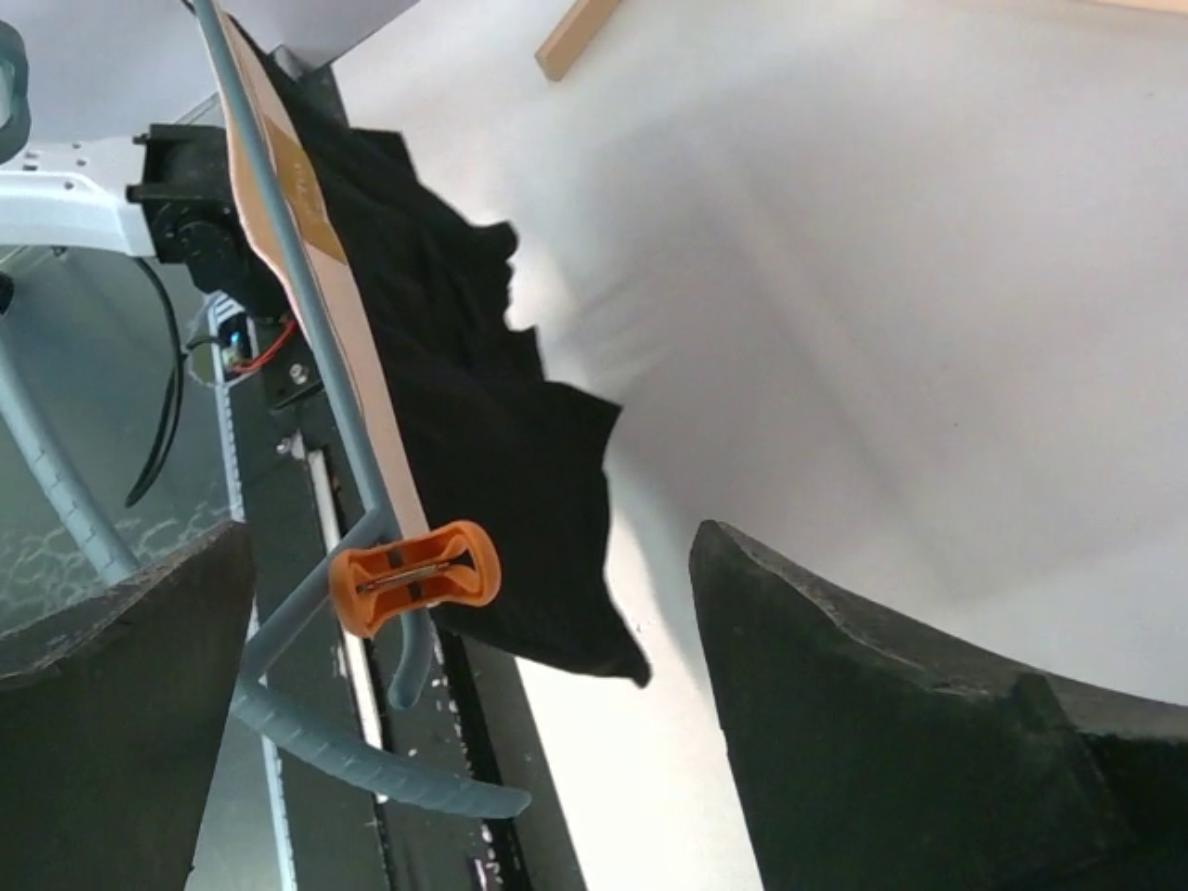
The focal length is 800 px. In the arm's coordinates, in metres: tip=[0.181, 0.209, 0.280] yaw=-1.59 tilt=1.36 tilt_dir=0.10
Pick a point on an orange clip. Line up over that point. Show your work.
Orange clip: at (427, 570)
Spot straight below the gripper: (491, 547)
Offset right in the image ≈ -0.013 m
Offset up in the image ≈ -0.003 m
Image right, in the arm's axes = (cos(yaw), sin(yaw)) = (cos(-1.59), sin(-1.59)) = (-0.019, -1.000)
Image up, in the arm's axes = (-sin(yaw), cos(yaw)) = (1.000, -0.019)
Move = offset right × image right + offset up × image up = -0.013 × (-0.019, -1.000) + (-0.003) × (1.000, -0.019) = (-0.003, 0.013) m
New position = tip + move = (0.181, 0.209) + (-0.003, 0.013) = (0.178, 0.222) m
Distance to move = √((-0.003)² + 0.013²) = 0.013 m
Lined up before the move (within 0.02 m)? 0.013 < 0.02, so yes
